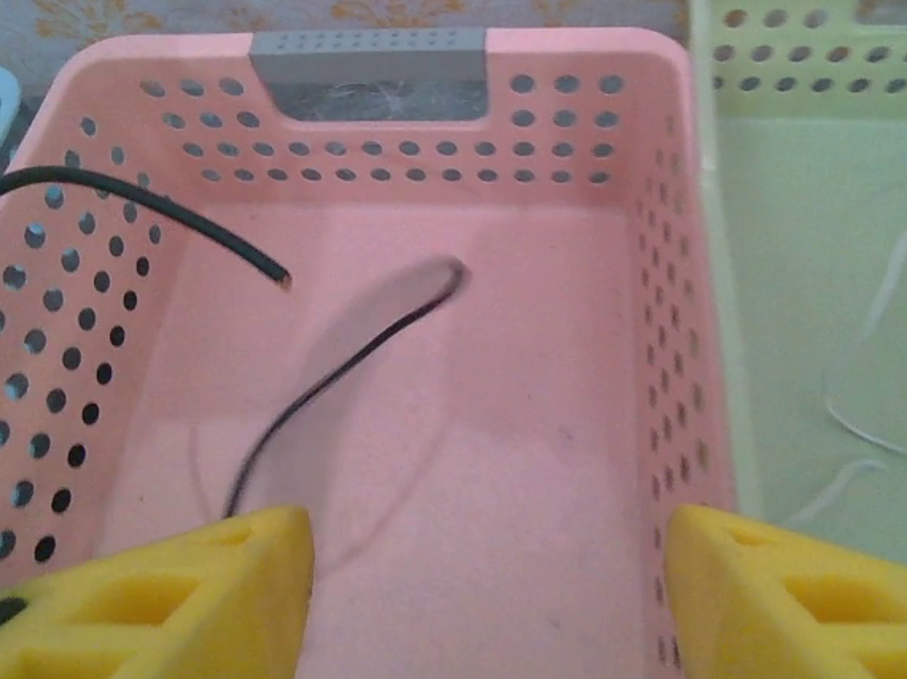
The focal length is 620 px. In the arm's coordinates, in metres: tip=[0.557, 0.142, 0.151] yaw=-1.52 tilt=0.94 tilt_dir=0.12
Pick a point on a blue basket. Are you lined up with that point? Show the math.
Blue basket: pixel (0, 105)
Where the gripper would land if it went straight down: (525, 583)
Offset right in the image ≈ -0.171 m
Offset up in the image ≈ 0.144 m
Image right, in the arm's axes = (cos(yaw), sin(yaw)) = (cos(-1.52), sin(-1.52)) = (0.051, -0.999)
Image up, in the arm's axes = (-sin(yaw), cos(yaw)) = (0.999, 0.051)
Move = offset right × image right + offset up × image up = -0.171 × (0.051, -0.999) + 0.144 × (0.999, 0.051) = (0.135, 0.178) m
Goal = tip + move = (0.557, 0.142) + (0.135, 0.178) = (0.692, 0.320) m
Length of the move = √(0.135² + 0.178²) = 0.223 m
Lined up (within 0.02 m)? 0.223 ≥ 0.02, so no
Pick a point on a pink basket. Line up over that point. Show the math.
Pink basket: pixel (489, 479)
Where the gripper would land if it went straight down: (525, 583)
Offset right in the image ≈ -0.012 m
Offset up in the image ≈ 0.034 m
Image right, in the arm's axes = (cos(yaw), sin(yaw)) = (cos(-1.52), sin(-1.52)) = (0.051, -0.999)
Image up, in the arm's axes = (-sin(yaw), cos(yaw)) = (0.999, 0.051)
Move = offset right × image right + offset up × image up = -0.012 × (0.051, -0.999) + 0.034 × (0.999, 0.051) = (0.033, 0.014) m
Goal = tip + move = (0.557, 0.142) + (0.033, 0.014) = (0.590, 0.156) m
Length of the move = √(0.033² + 0.014²) = 0.036 m
Lined up to begin with (within 0.02 m)? 0.036 ≥ 0.02, so no
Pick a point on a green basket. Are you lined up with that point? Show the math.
Green basket: pixel (847, 121)
Where the gripper would land if it went straight down: (525, 583)
Offset right in the image ≈ 0.146 m
Offset up in the image ≈ 0.183 m
Image right, in the arm's axes = (cos(yaw), sin(yaw)) = (cos(-1.52), sin(-1.52)) = (0.051, -0.999)
Image up, in the arm's axes = (-sin(yaw), cos(yaw)) = (0.999, 0.051)
Move = offset right × image right + offset up × image up = 0.146 × (0.051, -0.999) + 0.183 × (0.999, 0.051) = (0.190, -0.137) m
Goal = tip + move = (0.557, 0.142) + (0.190, -0.137) = (0.747, 0.005) m
Length of the move = √(0.190² + (-0.137)²) = 0.234 m
Lined up (within 0.02 m)? 0.234 ≥ 0.02, so no
